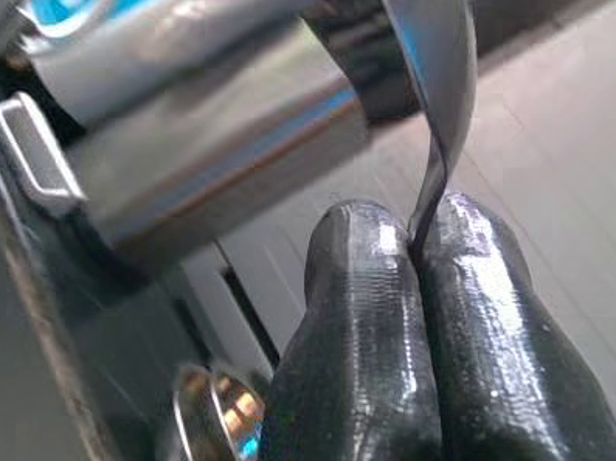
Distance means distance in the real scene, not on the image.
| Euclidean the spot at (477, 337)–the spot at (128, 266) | 45 cm |
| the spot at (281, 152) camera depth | 48 cm |
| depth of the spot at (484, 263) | 7 cm |
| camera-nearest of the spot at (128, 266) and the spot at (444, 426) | the spot at (444, 426) |
